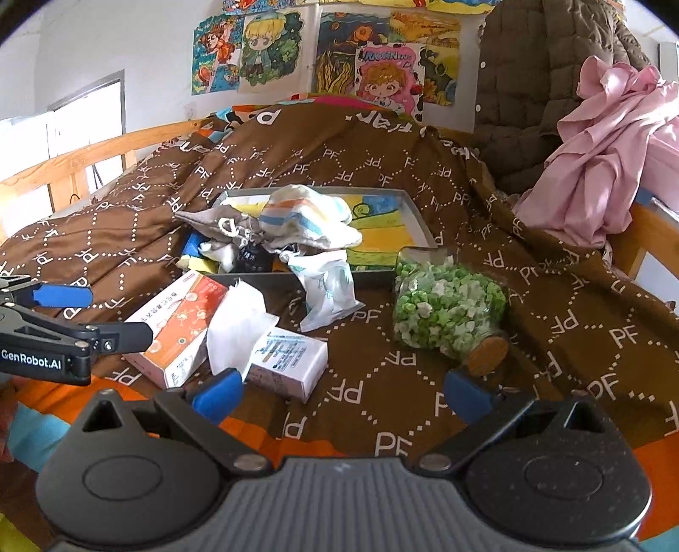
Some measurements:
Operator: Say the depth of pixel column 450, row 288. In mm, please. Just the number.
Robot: 314
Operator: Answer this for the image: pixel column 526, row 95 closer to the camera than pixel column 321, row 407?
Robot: Nope.
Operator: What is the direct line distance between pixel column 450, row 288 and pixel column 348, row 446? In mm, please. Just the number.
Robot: 187
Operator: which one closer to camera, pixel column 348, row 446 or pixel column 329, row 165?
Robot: pixel column 348, row 446
